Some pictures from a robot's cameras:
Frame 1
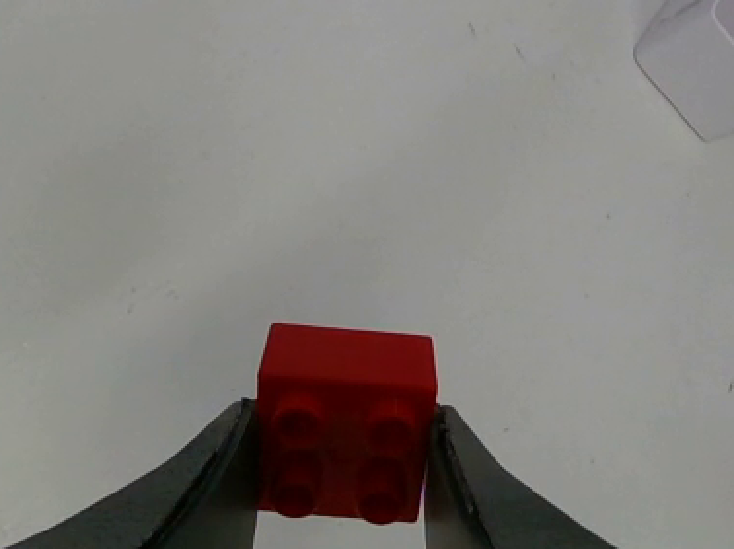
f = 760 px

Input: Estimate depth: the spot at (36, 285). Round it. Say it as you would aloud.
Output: thirty-six centimetres
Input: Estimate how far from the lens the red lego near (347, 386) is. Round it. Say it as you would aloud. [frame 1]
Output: thirteen centimetres
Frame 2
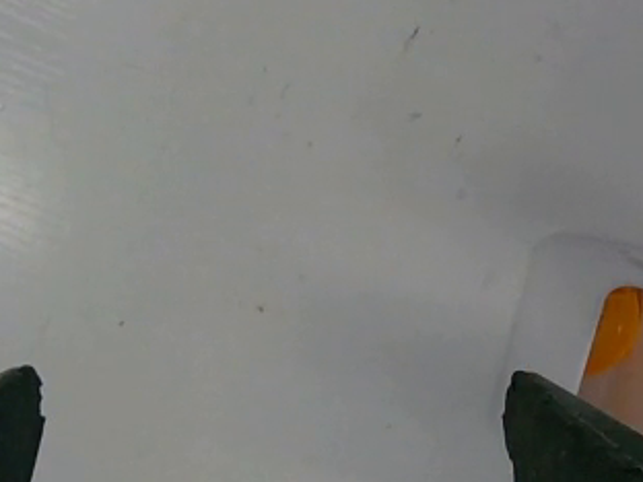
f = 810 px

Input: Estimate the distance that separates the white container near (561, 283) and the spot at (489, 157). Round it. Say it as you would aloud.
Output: six centimetres
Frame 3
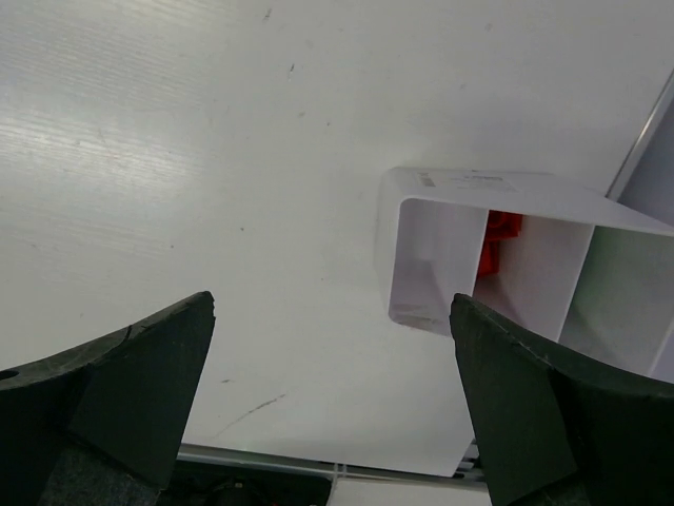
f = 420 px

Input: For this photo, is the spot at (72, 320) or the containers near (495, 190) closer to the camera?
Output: the containers near (495, 190)
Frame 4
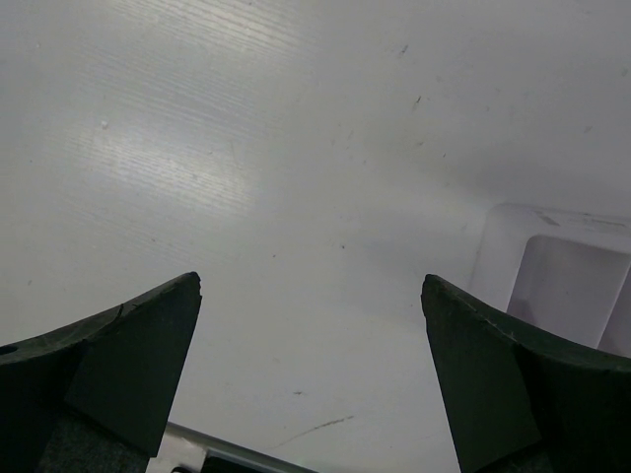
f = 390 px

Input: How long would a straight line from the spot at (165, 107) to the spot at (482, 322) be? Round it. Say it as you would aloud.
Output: twenty-eight centimetres
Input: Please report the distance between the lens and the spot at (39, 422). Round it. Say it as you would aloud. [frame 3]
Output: seven centimetres
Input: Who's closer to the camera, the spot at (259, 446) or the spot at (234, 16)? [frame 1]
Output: the spot at (259, 446)
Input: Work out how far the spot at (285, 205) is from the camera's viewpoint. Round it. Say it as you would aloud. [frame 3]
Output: thirty-two centimetres
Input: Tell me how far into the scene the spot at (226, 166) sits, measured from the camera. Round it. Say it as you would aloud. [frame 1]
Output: forty-one centimetres
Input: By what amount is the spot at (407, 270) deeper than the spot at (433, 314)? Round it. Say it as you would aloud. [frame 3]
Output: five centimetres
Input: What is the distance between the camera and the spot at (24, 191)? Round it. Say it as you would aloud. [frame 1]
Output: thirty-six centimetres
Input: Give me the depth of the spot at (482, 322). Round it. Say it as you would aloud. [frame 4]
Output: nine centimetres
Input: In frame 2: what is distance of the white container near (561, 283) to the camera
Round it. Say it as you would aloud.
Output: thirty centimetres
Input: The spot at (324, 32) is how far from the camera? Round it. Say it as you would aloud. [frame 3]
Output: twenty-seven centimetres
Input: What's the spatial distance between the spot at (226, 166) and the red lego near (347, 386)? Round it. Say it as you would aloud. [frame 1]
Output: twenty-nine centimetres
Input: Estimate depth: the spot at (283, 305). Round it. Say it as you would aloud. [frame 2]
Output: thirty-four centimetres
